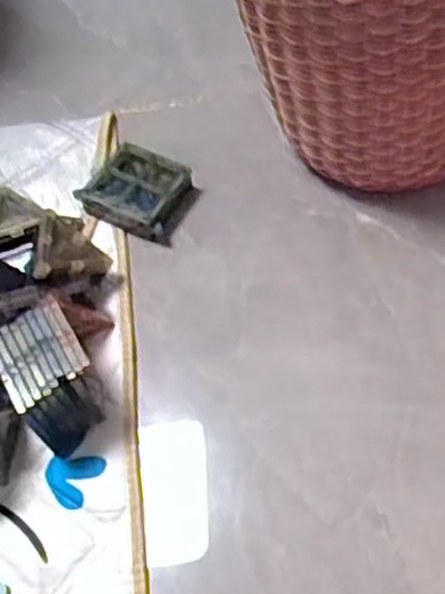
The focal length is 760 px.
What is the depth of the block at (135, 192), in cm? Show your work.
Endpoints: (97, 168), (185, 210)
True span ~ 9.1 cm
Apparent span = sqrt((185 - 97)**2 + (210 - 168)**2) = 98 px
Distance from the camera = focal length * true span / apparent span = 760 * 9.1 / 98 = 70.6 cm
